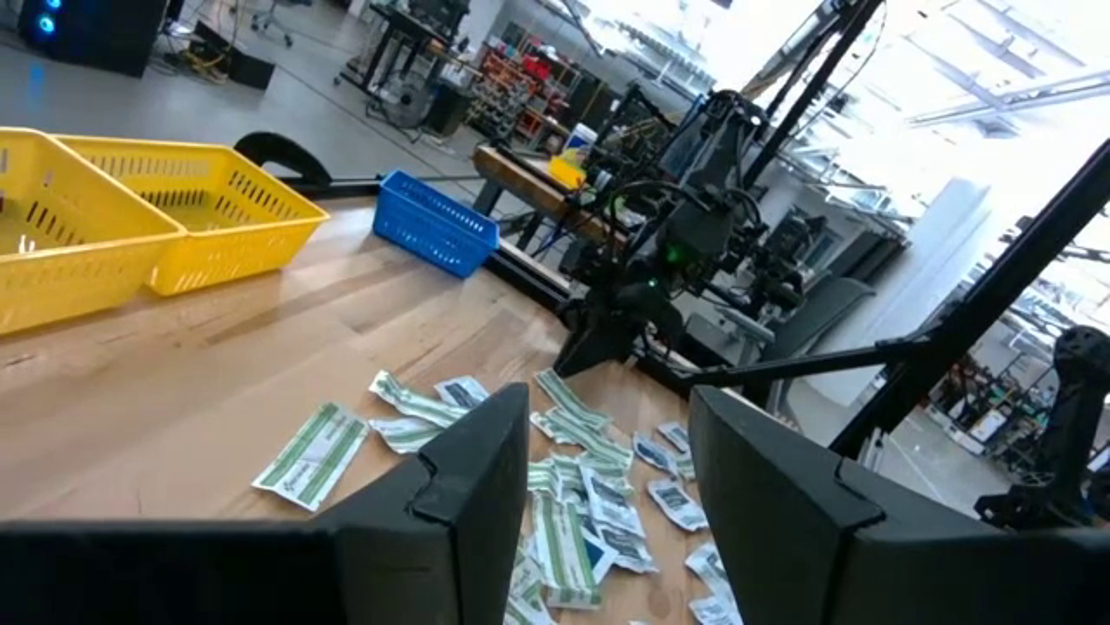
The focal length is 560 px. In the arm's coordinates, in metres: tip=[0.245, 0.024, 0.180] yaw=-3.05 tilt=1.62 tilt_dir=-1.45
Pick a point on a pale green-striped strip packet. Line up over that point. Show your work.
Pale green-striped strip packet: pixel (306, 469)
Going straight down, the gripper lands: below the picture
Offset right in the picture: about -0.063 m
Offset up in the picture: about 0.169 m
Picture right, in the arm's axes = (cos(yaw), sin(yaw)) = (cos(-3.05), sin(-3.05)) = (-0.996, -0.091)
Picture up, in the arm's axes = (-sin(yaw), cos(yaw)) = (0.091, -0.996)
Move = offset right * picture right + offset up * picture up = -0.063 * (-0.996, -0.091) + 0.169 * (0.091, -0.996) = (0.078, -0.163) m
Target = tip + move = (0.245, 0.024) + (0.078, -0.163) = (0.323, -0.139) m
Length of the move = sqrt(0.078^2 + (-0.163)^2) = 0.181 m
Lined up before the move (within 0.02 m)? 0.181 >= 0.02, so no
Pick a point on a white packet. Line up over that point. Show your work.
White packet: pixel (680, 506)
Going straight down, the gripper lands: below the picture
Offset right in the picture: about 0.216 m
Offset up in the picture: about 0.329 m
Picture right, in the arm's axes = (cos(yaw), sin(yaw)) = (cos(-3.05), sin(-3.05)) = (-0.996, -0.091)
Picture up, in the arm's axes = (-sin(yaw), cos(yaw)) = (0.091, -0.996)
Move = offset right * picture right + offset up * picture up = 0.216 * (-0.996, -0.091) + 0.329 * (0.091, -0.996) = (-0.185, -0.347) m
Target = tip + move = (0.245, 0.024) + (-0.185, -0.347) = (0.060, -0.323) m
Length of the move = sqrt((-0.185)^2 + (-0.347)^2) = 0.393 m
Lined up before the move (within 0.02 m)? 0.393 >= 0.02, so no
